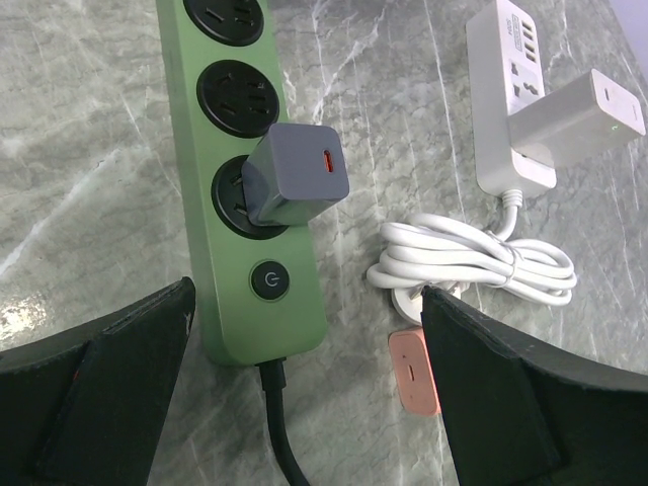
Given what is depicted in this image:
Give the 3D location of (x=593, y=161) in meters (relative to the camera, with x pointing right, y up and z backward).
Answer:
(0.269, 0.083, -0.389)

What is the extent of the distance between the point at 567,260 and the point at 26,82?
317 millimetres

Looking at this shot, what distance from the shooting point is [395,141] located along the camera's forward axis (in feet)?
0.837

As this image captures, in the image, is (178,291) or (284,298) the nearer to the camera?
(178,291)

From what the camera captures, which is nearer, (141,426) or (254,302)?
(141,426)

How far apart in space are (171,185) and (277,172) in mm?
72

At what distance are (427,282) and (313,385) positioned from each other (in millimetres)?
74

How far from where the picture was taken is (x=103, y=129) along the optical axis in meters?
0.169

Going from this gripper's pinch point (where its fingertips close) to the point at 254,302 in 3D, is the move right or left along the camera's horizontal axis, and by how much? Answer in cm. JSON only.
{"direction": "left", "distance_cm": 2.0}

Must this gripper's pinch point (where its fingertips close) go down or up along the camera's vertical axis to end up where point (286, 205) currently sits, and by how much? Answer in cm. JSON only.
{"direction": "up", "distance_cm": 3.1}

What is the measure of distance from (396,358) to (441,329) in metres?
0.095

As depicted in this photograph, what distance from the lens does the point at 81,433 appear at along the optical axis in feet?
0.267

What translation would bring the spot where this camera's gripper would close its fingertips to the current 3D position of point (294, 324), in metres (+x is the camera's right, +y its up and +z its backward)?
(-0.006, -0.014, -0.011)

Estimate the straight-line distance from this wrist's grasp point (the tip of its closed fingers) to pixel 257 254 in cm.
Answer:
2.6

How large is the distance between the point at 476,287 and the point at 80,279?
0.225m

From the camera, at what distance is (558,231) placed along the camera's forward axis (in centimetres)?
32.7

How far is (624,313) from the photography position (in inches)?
13.75

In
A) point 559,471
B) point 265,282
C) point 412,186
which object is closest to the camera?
point 559,471

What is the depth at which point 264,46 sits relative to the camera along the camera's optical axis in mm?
187

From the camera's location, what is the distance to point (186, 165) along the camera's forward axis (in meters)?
0.168

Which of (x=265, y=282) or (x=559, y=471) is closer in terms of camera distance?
(x=559, y=471)

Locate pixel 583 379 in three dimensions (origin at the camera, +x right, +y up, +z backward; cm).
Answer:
(4.3, -2.2, -6.4)

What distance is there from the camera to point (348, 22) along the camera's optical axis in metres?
0.260

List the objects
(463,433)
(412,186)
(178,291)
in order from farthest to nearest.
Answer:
(412,186) → (178,291) → (463,433)

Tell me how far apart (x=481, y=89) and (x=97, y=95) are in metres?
0.260

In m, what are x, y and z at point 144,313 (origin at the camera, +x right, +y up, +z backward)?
(-0.049, -0.019, -0.109)

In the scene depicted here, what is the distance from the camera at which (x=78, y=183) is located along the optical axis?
160mm
